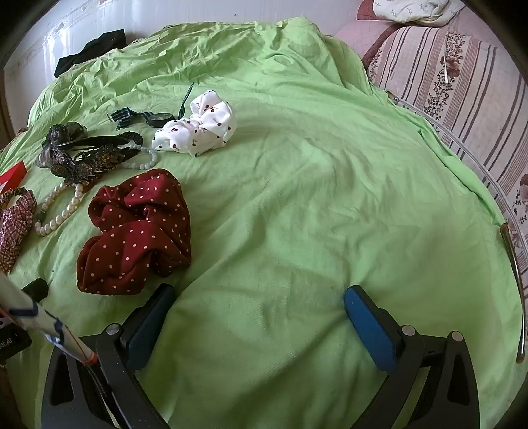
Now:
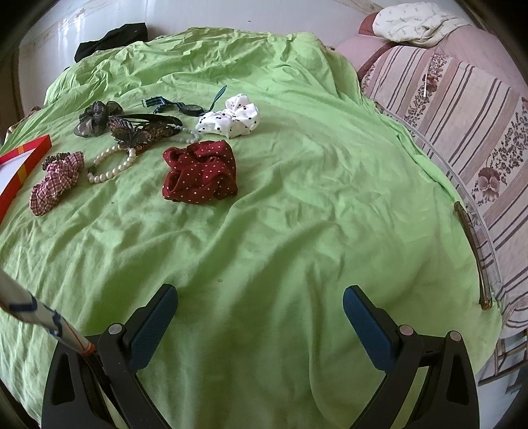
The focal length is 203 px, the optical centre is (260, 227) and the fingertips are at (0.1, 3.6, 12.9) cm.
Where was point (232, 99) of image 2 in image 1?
[197, 99]
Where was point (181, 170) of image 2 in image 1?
[101, 237]
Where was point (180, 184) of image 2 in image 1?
[90, 272]
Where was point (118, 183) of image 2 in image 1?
[60, 240]
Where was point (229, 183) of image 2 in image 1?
[169, 259]
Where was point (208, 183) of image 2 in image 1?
[130, 271]
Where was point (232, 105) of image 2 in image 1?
[198, 107]
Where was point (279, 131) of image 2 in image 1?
[267, 136]
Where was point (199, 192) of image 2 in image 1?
[120, 286]
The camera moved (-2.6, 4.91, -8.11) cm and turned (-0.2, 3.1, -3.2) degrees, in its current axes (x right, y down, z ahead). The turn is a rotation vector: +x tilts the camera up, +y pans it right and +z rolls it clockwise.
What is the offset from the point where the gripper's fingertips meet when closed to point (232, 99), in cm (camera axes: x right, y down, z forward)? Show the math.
Match in image 1: (197, 99)
Lens distortion: too large to triangulate
Depth ~ 24.9 cm
Right of the camera ~ -4.1 cm
Down from the camera ~ -18.6 cm
From the fingertips = (right, down, depth) - fingertips = (-4.1, -18.6, 24.9) - (0.1, 3.6, 12.9) = (-4.2, -22.2, 12.0) cm
Between the fingers? no
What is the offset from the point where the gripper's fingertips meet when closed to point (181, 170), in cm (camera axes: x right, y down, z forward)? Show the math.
Match in image 1: (101, 237)
Lens distortion: too large to triangulate
Depth ~ 15.8 cm
Right of the camera ~ -6.7 cm
Down from the camera ~ -4.8 cm
From the fingertips = (right, down, depth) - fingertips = (-6.7, -4.8, 15.8) - (0.1, 3.6, 12.9) = (-6.8, -8.4, 2.9) cm
Between the fingers? no
